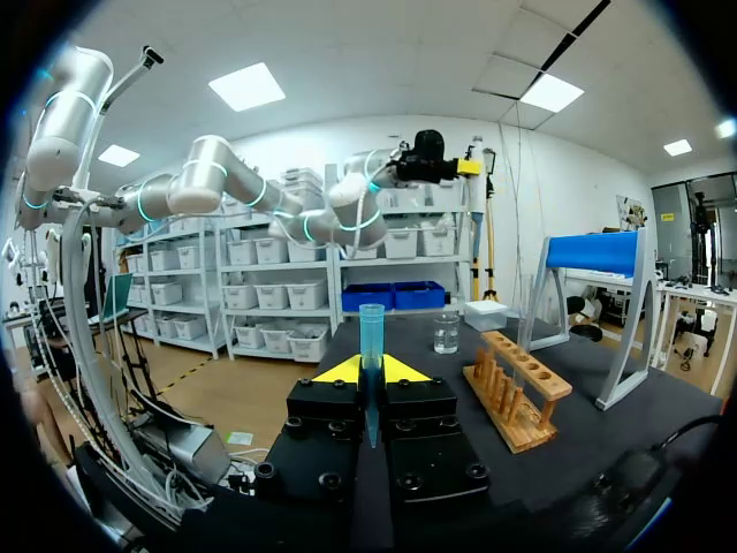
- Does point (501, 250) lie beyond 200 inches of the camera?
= no
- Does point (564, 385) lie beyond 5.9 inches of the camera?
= yes
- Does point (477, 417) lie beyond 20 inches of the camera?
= no
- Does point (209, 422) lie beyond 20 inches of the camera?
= yes
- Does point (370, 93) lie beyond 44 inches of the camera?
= yes
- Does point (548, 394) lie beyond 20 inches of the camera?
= no
